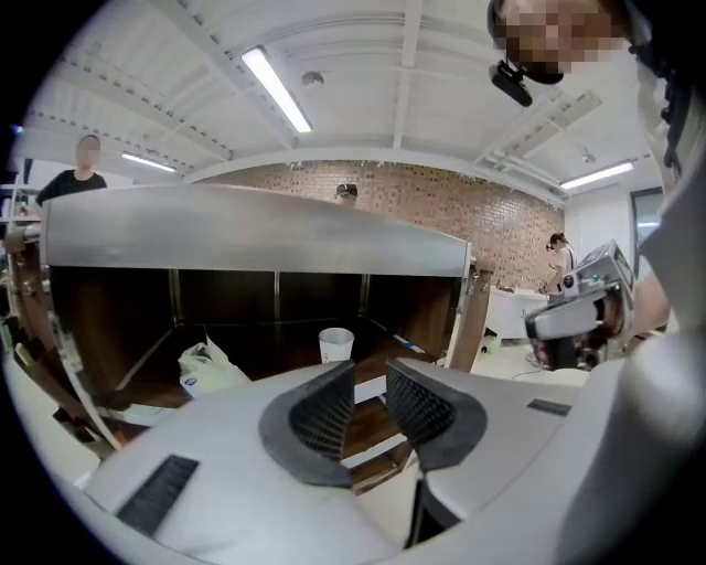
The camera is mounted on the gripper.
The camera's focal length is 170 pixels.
> Based on this photo, what's the distance between pixel x=306, y=174 and pixel x=425, y=176?
A) 1.75 m
B) 2.79 m
A) 1.75 m
> Of the two, pixel x=266, y=161 and pixel x=363, y=426, which one is farther back?
A) pixel x=266, y=161
B) pixel x=363, y=426
A) pixel x=266, y=161
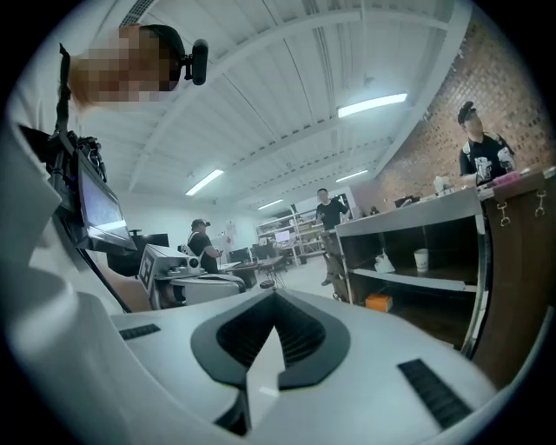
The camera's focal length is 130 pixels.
> Based on this photo, what's the distance between pixel x=281, y=179 and pixel x=206, y=211?
A) 1.40 m
B) 2.48 m
B) 2.48 m
> Of the two, pixel x=394, y=169 and pixel x=273, y=189, which one is farther back?
A) pixel x=394, y=169
B) pixel x=273, y=189
B) pixel x=273, y=189
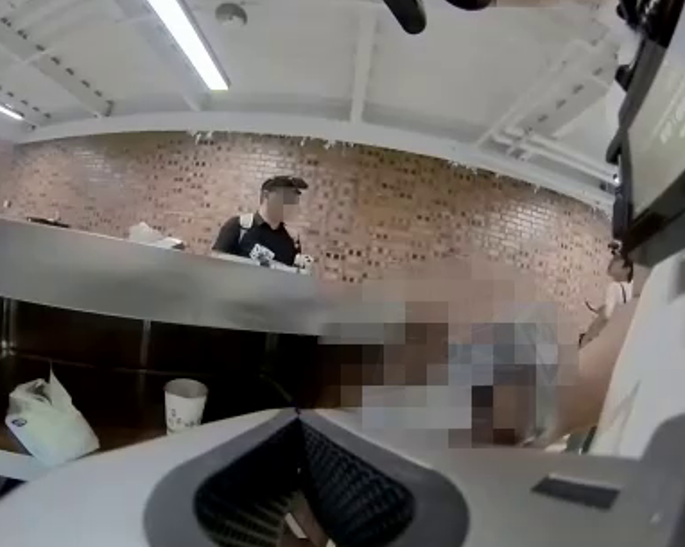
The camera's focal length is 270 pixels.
> Based on this photo, what's the distance between the white bag at x=52, y=427 and the paper cup at x=187, y=404?
A) 0.20 m
B) 0.32 m
A) 0.20 m
> Of the two, the white bag at x=52, y=427 and the paper cup at x=187, y=404, which one is farther back?
A) the paper cup
B) the white bag
A) the paper cup
